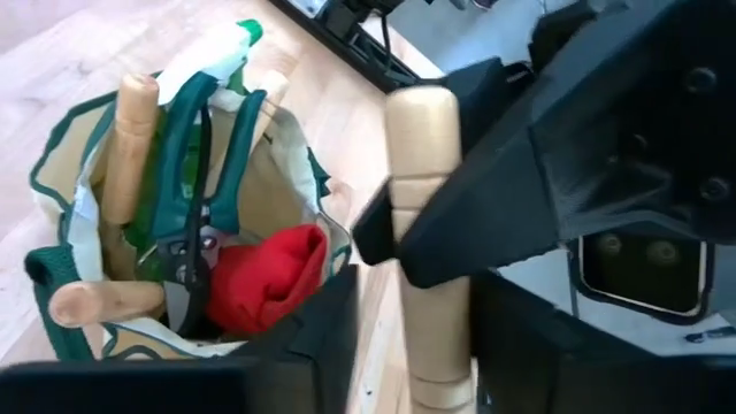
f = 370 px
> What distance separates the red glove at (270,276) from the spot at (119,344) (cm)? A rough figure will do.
Roughly 9 cm.
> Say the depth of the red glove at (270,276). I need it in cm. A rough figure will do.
Roughly 21 cm.
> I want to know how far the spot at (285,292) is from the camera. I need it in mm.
Roughly 217 mm.
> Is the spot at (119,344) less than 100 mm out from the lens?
Nope.
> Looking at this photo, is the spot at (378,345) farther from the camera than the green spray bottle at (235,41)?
Yep.
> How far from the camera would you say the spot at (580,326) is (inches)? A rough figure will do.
Roughly 3 in.
